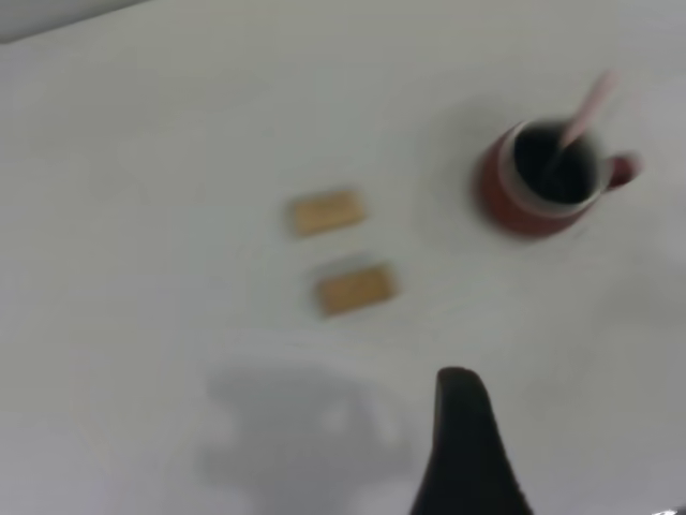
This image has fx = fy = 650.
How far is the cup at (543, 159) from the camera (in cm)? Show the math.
True span ≈ 8.7 cm
Endpoints: (518, 125), (583, 212)
Span in pixels = sqrt((583 - 518)^2 + (212 - 125)^2) = 109 px
Depth = focal length * true span / span in pixels = 650 * 8.7 / 109 = 51.9 cm
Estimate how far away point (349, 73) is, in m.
0.610
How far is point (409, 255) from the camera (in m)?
0.578
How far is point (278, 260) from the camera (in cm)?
57.2
